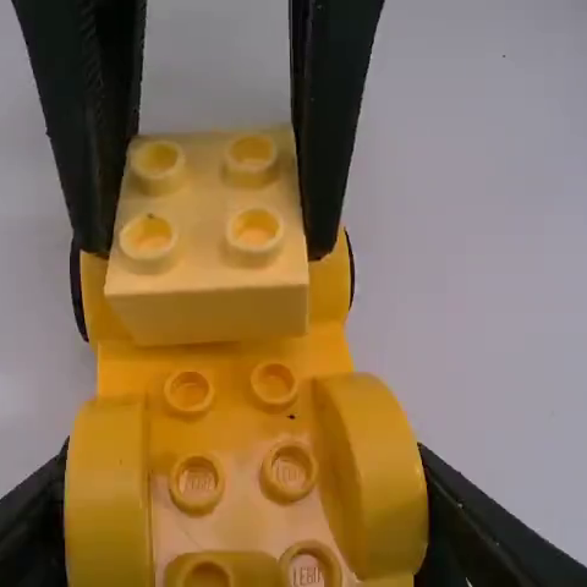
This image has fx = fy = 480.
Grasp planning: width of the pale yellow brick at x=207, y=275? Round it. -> 3cm.
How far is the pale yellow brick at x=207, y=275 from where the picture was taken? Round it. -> 8cm.
